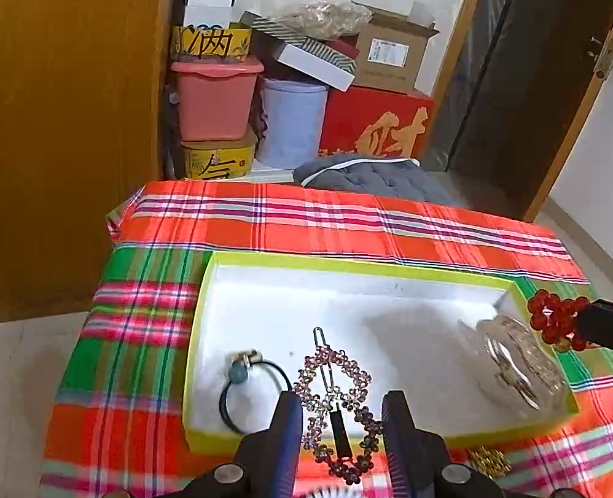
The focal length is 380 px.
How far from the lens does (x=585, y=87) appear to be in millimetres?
872

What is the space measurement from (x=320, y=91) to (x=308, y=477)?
3.138 ft

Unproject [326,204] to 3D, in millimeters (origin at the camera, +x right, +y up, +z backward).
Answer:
(22, 50, -428)

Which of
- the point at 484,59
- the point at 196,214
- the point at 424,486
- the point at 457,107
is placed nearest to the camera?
the point at 424,486

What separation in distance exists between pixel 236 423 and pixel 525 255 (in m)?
0.41

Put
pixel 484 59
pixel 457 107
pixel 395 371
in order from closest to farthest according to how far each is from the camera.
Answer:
pixel 395 371 → pixel 484 59 → pixel 457 107

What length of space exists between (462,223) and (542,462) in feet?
1.04

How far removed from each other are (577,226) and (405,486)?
2.13 metres

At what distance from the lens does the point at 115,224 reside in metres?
0.45

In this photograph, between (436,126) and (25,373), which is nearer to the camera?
(25,373)

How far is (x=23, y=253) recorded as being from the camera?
0.67m

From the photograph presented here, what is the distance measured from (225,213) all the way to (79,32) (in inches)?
17.40

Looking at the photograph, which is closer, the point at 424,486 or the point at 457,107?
the point at 424,486

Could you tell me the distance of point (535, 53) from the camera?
1.52 metres

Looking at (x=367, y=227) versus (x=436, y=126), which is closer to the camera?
(x=367, y=227)

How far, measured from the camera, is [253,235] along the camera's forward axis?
367mm

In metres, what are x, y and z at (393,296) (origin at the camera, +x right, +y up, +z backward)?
(0.076, -0.041, -0.321)

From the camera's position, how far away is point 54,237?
2.236 ft

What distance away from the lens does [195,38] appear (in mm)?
763

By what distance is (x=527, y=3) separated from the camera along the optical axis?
132.7 cm

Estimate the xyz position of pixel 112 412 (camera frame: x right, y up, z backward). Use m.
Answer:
(-0.126, -0.098, -0.200)

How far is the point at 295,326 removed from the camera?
0.28 meters

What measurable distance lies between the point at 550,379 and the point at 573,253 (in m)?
1.80
